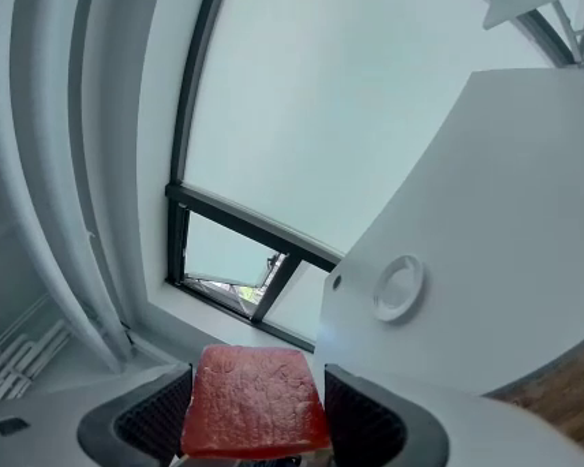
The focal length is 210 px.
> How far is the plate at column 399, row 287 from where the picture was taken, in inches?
16.8 in
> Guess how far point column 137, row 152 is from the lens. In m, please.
0.735 m
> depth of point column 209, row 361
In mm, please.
90 mm
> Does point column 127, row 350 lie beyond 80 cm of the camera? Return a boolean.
true
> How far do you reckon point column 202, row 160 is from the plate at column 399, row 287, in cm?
111.1 cm
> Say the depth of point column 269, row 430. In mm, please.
67 mm
